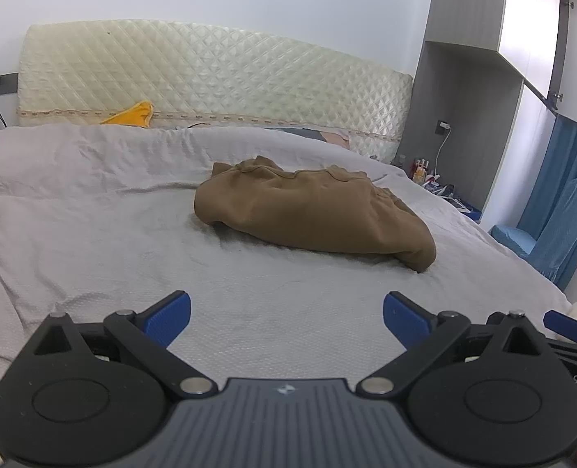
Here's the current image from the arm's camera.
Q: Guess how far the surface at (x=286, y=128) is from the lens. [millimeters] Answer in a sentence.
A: Relative to the camera, the surface at (x=286, y=128) sits at a depth of 1281 millimeters.
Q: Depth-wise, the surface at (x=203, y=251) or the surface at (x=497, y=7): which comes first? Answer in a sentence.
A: Of the surface at (x=203, y=251) and the surface at (x=497, y=7), the camera is closer to the surface at (x=203, y=251).
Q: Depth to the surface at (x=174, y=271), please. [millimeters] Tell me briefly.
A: The surface at (x=174, y=271) sits 538 millimeters from the camera.
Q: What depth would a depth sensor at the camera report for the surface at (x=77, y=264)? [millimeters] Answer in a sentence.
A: In camera coordinates, the surface at (x=77, y=264) has a depth of 478 millimeters.
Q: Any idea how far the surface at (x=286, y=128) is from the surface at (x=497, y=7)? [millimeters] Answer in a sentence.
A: The distance from the surface at (x=286, y=128) to the surface at (x=497, y=7) is 1273 millimeters.
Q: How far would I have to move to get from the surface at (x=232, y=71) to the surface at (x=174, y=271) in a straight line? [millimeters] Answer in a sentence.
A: Between the surface at (x=232, y=71) and the surface at (x=174, y=271), the distance is 953 millimeters.
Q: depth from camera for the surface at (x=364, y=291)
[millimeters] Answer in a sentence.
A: Relative to the camera, the surface at (x=364, y=291) sits at a depth of 589 millimeters.
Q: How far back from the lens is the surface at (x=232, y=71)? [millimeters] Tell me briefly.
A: The camera depth at the surface at (x=232, y=71) is 1140 millimeters.
